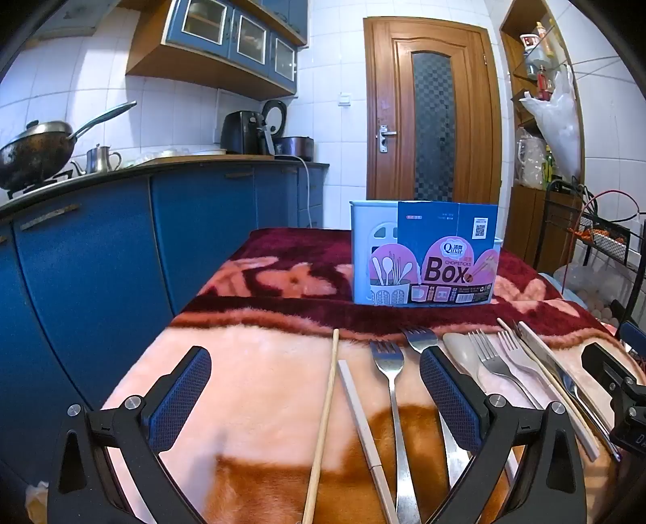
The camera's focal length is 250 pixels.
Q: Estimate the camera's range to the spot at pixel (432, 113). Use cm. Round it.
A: 115 centimeters.
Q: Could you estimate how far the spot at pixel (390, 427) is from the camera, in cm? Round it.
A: 13 centimeters.
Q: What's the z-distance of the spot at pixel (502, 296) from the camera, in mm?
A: 305 millimeters.
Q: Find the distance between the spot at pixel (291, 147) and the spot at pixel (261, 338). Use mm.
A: 1383 millimeters.
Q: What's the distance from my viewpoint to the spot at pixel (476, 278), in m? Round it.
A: 0.24 meters.
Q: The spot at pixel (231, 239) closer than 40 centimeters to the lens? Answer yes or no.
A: No.
